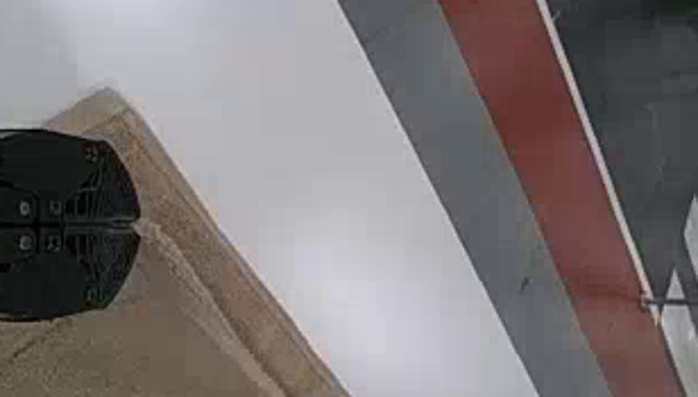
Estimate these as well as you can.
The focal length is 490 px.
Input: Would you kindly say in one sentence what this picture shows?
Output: It shows a slightly blurry close view of a black gripper over a brown item next to a white surface, with diagonal grey and red bands on the right.
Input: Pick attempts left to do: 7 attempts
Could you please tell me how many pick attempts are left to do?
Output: There are 7 attempts left to do.
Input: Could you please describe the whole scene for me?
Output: A brown, flat-looking item with a pointed corner lies at the lower left, with a plain white surface beside it. To the right, grey and red bands run diagonally, followed by a thin white edge and a dark grey area. Black gripper fingers reach in from the left.
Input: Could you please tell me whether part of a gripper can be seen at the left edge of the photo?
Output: Yes, part of a gripper is visible there.
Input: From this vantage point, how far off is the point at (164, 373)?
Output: 26.4 cm
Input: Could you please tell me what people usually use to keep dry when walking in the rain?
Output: An umbrella or a raincoat.
